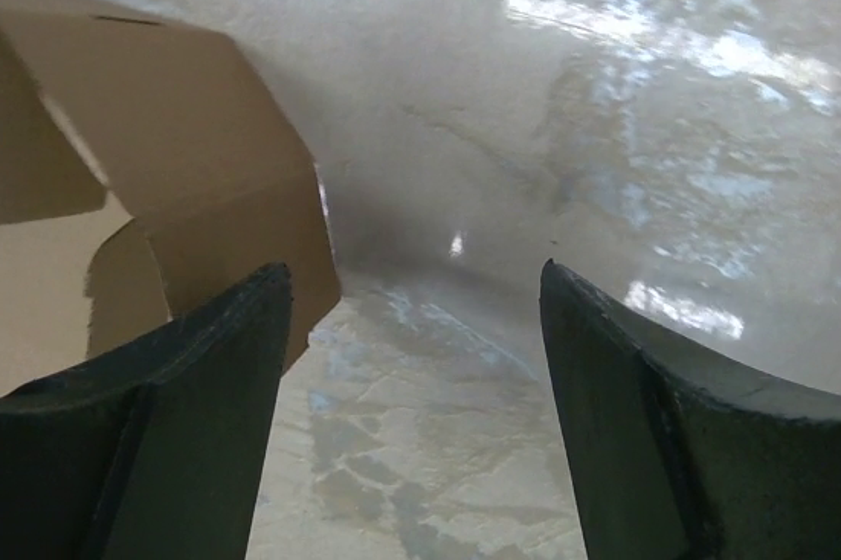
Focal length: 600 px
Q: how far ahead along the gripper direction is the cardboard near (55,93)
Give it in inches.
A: 0.5
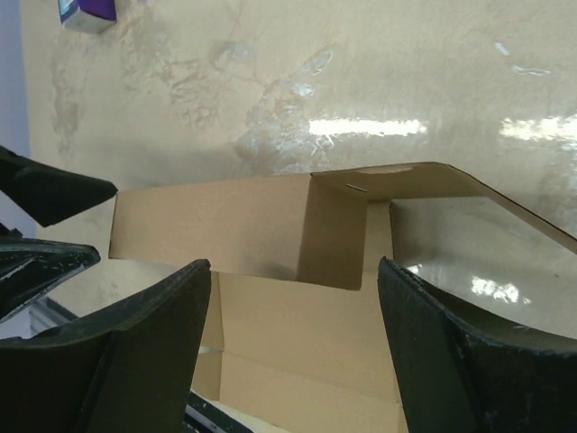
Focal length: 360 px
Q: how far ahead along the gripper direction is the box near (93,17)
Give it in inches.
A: 13.0
